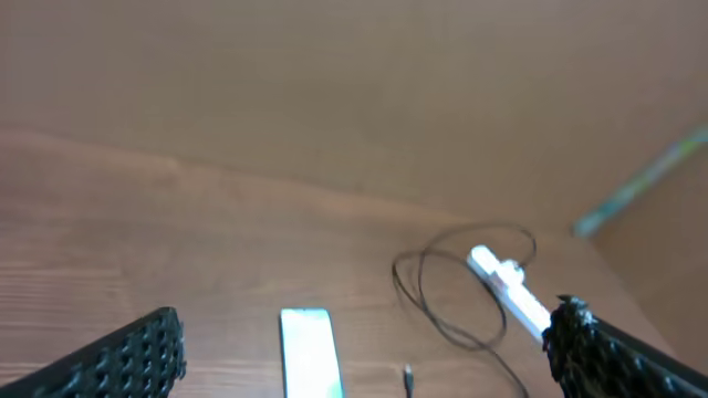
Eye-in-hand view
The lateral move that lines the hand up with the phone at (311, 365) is 6 cm left.
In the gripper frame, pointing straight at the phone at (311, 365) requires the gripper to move down.
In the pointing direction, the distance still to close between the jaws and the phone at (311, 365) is 26 cm.
